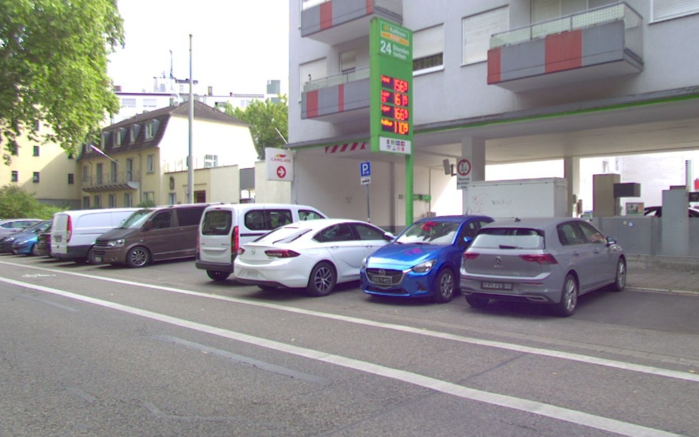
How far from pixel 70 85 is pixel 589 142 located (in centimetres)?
3628

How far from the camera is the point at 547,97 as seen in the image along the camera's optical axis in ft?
46.9

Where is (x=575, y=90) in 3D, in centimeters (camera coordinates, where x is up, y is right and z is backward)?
(321, 583, -1375)

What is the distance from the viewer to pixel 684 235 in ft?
40.1

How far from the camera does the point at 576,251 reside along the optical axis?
8.34m

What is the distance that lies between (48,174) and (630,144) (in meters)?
58.4

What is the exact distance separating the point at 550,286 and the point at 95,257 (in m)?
14.8

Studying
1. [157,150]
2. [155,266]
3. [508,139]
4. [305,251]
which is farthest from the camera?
[157,150]

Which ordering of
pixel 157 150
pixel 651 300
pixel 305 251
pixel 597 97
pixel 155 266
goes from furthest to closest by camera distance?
pixel 157 150 → pixel 155 266 → pixel 597 97 → pixel 305 251 → pixel 651 300

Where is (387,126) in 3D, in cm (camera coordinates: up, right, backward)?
(229, 98, -1398)

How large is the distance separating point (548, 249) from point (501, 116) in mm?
7464

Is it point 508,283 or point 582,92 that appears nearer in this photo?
point 508,283

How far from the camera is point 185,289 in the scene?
12.8 metres

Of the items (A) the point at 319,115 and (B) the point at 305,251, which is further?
(A) the point at 319,115

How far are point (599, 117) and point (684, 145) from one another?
776cm

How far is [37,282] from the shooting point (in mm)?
14934

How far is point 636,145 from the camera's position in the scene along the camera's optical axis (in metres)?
19.2

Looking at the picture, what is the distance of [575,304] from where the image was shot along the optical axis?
817cm

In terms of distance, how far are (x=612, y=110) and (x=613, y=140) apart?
5461 millimetres

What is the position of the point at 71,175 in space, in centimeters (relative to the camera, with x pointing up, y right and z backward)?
(460, -2998, -6168)

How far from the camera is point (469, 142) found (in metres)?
17.1

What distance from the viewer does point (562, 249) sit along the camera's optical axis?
8.18 m
